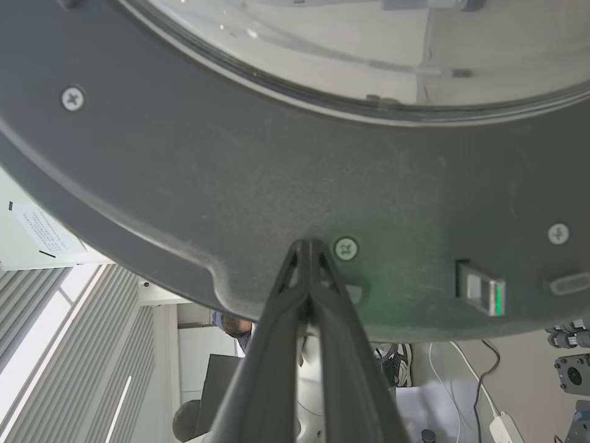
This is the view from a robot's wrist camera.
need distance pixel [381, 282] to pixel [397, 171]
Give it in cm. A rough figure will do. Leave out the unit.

4

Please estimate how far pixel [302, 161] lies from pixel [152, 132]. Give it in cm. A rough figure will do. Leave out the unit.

6

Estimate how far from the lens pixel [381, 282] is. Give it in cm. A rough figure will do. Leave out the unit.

11

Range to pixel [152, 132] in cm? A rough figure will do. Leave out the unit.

11

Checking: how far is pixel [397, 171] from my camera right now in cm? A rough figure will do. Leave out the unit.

11

